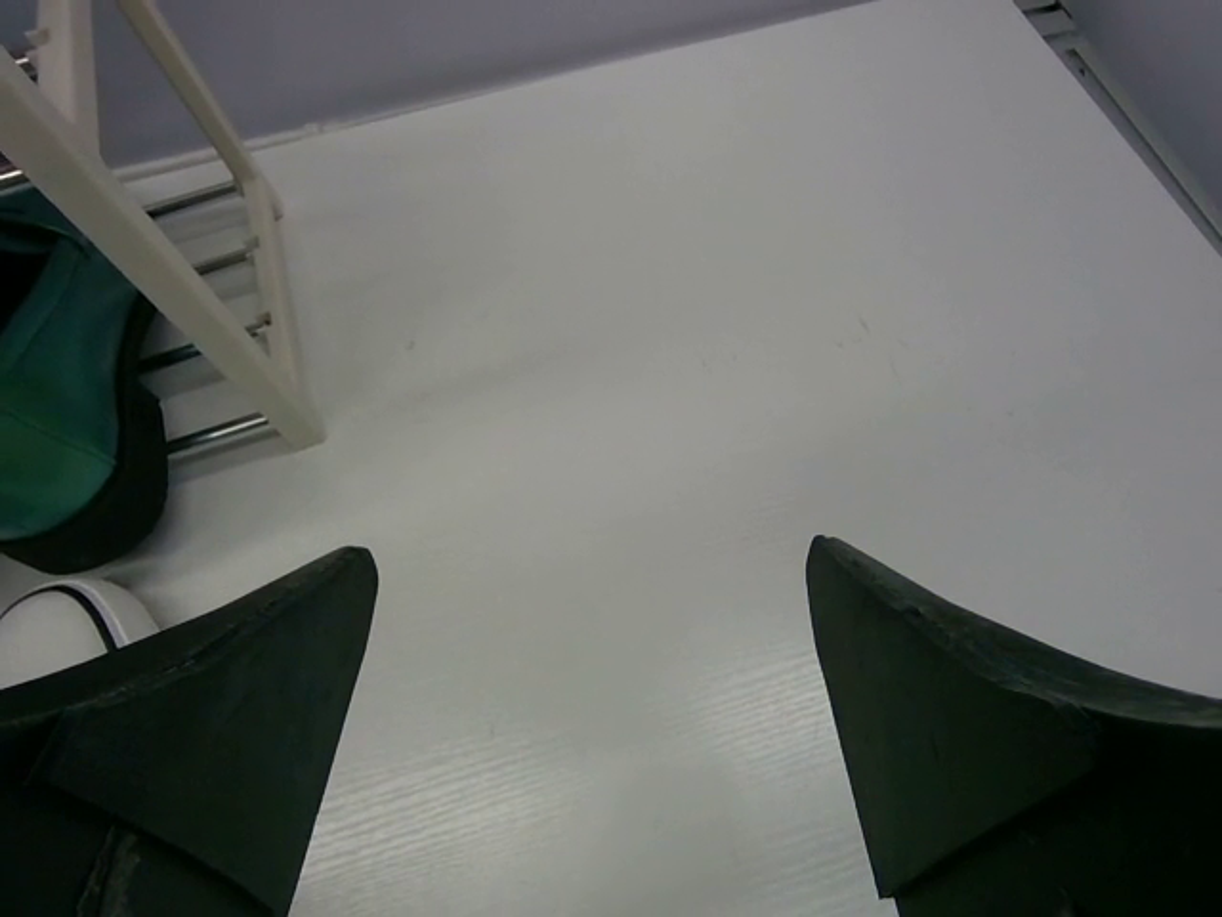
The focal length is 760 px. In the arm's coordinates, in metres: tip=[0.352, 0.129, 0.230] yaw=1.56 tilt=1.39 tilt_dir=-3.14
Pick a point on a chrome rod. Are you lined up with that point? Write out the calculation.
Chrome rod: pixel (226, 430)
Going straight down, the gripper lands at: (653, 738)
Gap right in the picture: about -0.212 m
Gap up in the picture: about 0.150 m
Picture right, in the arm's axes = (cos(yaw), sin(yaw)) = (cos(1.56), sin(1.56)) = (0.011, 1.000)
Picture up, in the arm's axes = (-sin(yaw), cos(yaw)) = (-1.000, 0.011)
Move = gap right * picture right + gap up * picture up = -0.212 * (0.011, 1.000) + 0.150 * (-1.000, 0.011) = (-0.152, -0.210) m
Target = tip + move = (0.352, 0.129) + (-0.152, -0.210) = (0.200, -0.081) m
Distance to move = sqrt((-0.152)^2 + (-0.210)^2) = 0.259 m
Lined up (within 0.02 m)? 0.259 >= 0.02, so no
